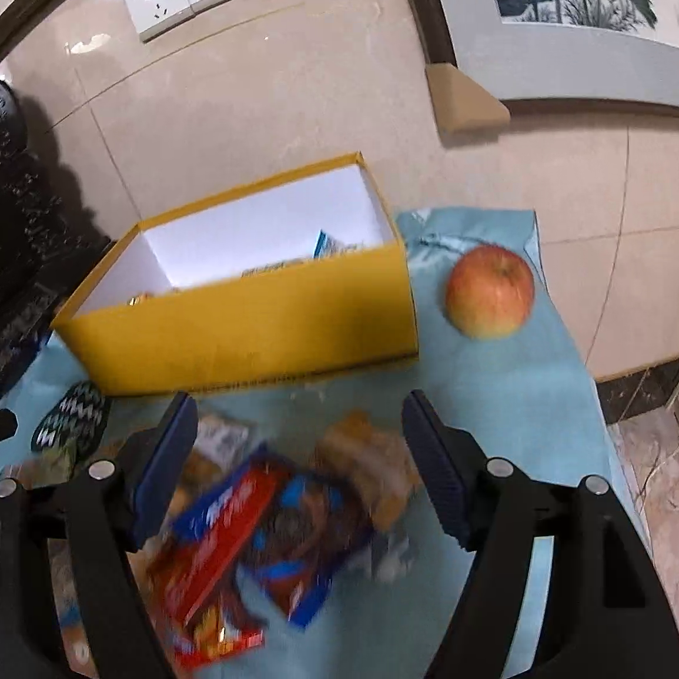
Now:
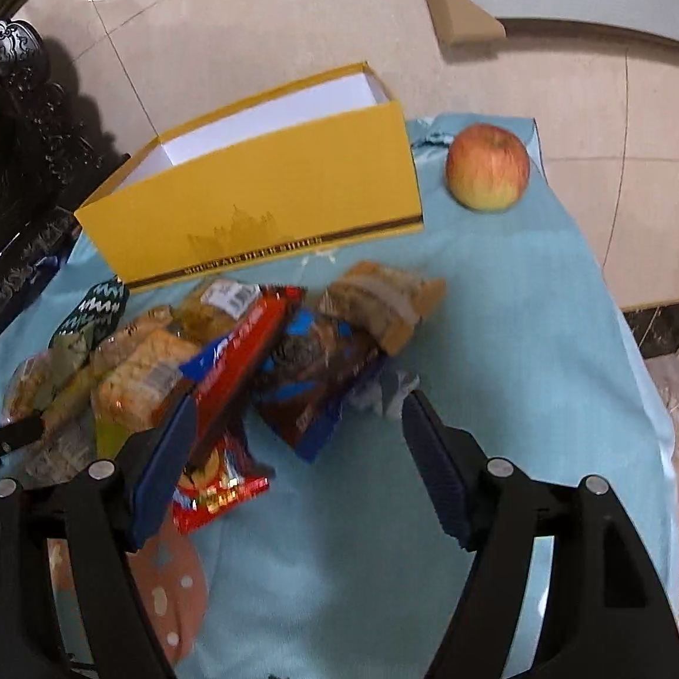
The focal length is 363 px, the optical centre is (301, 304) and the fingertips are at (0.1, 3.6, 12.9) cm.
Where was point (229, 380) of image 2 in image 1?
[222, 557]
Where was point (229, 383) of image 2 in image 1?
[222, 559]
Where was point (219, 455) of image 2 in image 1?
[216, 611]
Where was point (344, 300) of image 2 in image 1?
[335, 466]
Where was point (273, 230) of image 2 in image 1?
[259, 365]
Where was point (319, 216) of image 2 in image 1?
[309, 354]
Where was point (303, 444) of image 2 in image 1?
[296, 612]
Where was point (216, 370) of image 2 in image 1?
[208, 542]
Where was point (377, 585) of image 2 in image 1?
out of view
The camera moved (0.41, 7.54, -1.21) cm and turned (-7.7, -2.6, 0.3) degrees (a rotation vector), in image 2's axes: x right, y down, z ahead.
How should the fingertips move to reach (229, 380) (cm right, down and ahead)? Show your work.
In image 1: (222, 557)
Lens distortion: too large to triangulate
Estimated depth ≈ 19.0 cm
Right of the camera ≈ -3.9 cm
Down from the camera ≈ 4.1 cm
Offset = (right, down, depth) − fingertips = (-3.9, 4.1, 19.0) − (0.1, 3.6, 12.9) = (-4.0, 0.5, 6.1) cm
Would the fingertips close on that exact spot? no
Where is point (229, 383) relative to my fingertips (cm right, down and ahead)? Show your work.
In image 1: (222, 559)
Lens distortion: too large to triangulate
Estimated depth ≈ 18.9 cm
Right of the camera = (x − centre x) × depth ÷ focal length = (229 − 301) × 18.9 ÷ 363 = -3.7 cm
Down from the camera = (y − centre y) × depth ÷ focal length = (383 − 304) × 18.9 ÷ 363 = 4.1 cm
Offset = (right, down, depth) − fingertips = (-3.7, 4.1, 18.9) − (0.1, 3.6, 12.9) = (-3.8, 0.5, 6.0) cm
Would the fingertips close on that exact spot? no
